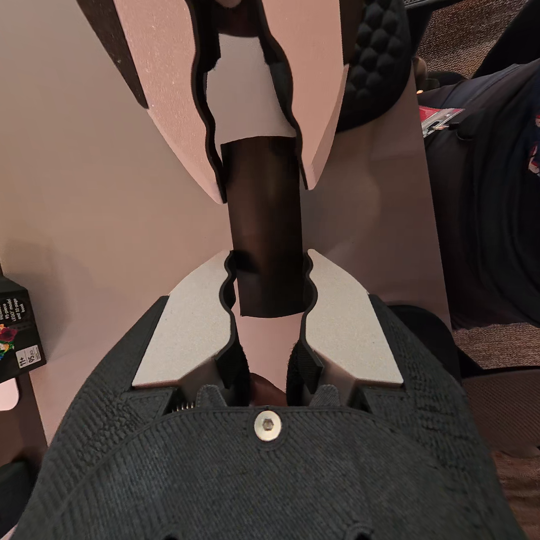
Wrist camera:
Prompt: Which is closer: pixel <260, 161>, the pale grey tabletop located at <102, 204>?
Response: pixel <260, 161>

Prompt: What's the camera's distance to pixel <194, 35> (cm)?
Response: 8.5cm

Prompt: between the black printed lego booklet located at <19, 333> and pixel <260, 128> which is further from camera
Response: the black printed lego booklet located at <19, 333>

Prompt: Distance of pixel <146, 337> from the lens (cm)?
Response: 7.5cm

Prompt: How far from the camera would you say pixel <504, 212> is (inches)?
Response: 7.7in

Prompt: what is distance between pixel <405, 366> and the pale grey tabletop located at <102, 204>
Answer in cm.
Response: 35.8cm

